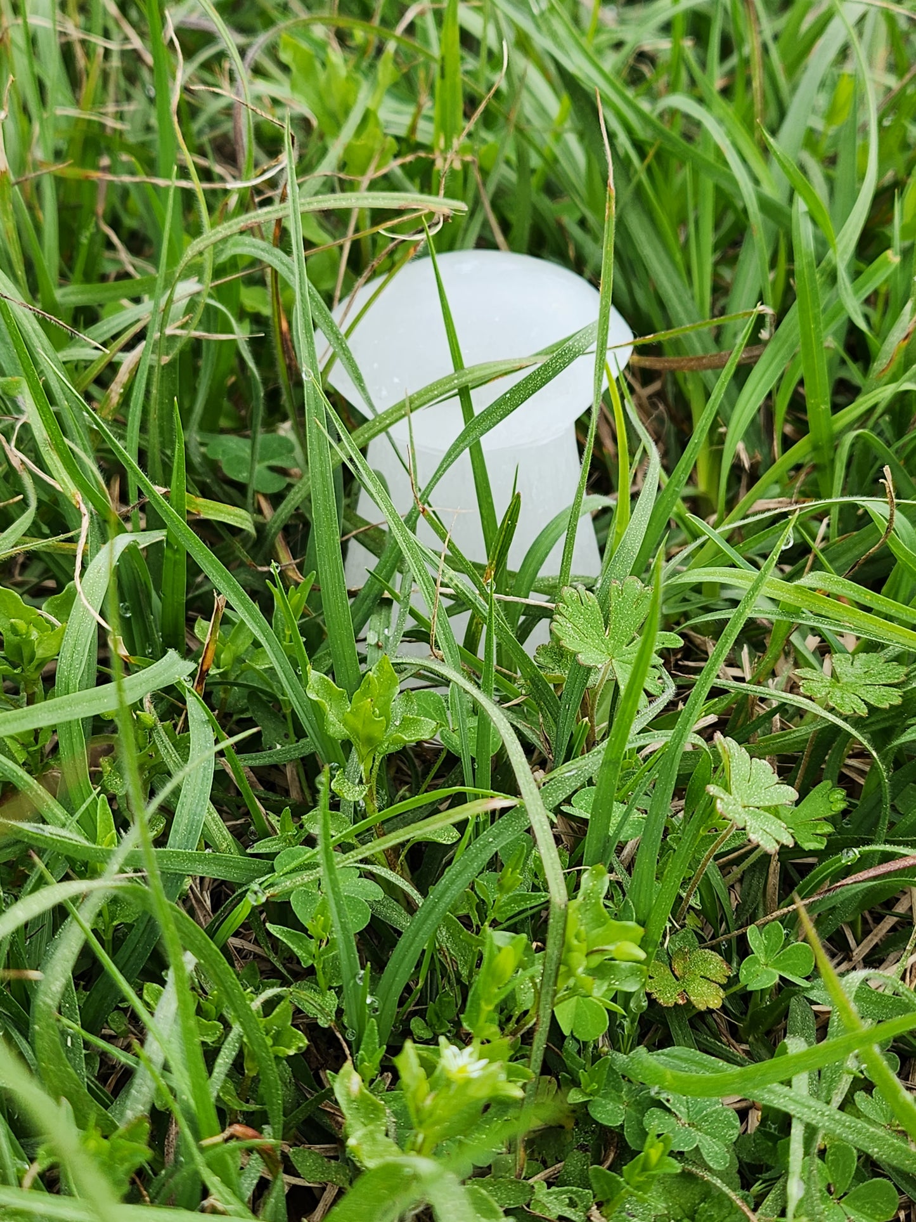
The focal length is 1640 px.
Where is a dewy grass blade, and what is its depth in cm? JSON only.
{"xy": [320, 457], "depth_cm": 30.3}
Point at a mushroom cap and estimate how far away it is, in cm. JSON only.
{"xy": [485, 334], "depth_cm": 34.4}
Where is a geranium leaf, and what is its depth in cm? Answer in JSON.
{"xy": [855, 683], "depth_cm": 30.8}
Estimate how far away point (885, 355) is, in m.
0.368
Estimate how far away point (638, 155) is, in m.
0.423
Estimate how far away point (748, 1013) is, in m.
0.297
